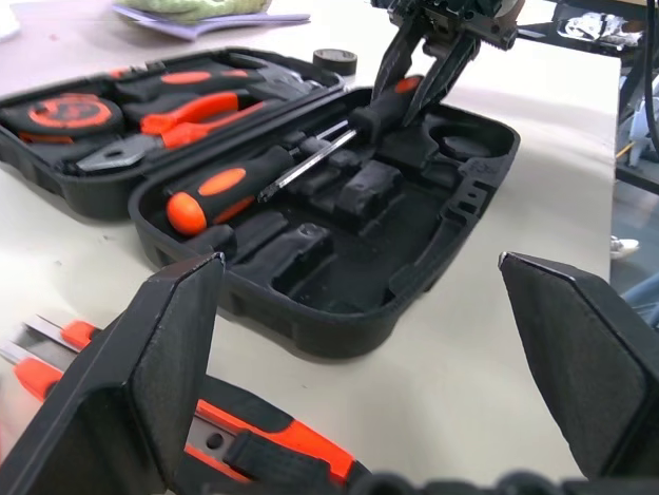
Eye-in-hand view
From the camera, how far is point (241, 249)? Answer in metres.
I'd say 0.199 metres.
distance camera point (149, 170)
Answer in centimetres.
Around 21.4 centimetres.
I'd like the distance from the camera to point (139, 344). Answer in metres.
0.063 metres.
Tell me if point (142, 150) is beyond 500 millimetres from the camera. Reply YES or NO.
NO
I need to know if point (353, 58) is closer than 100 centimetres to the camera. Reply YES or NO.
YES
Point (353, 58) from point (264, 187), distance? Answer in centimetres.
I get 30.3 centimetres.
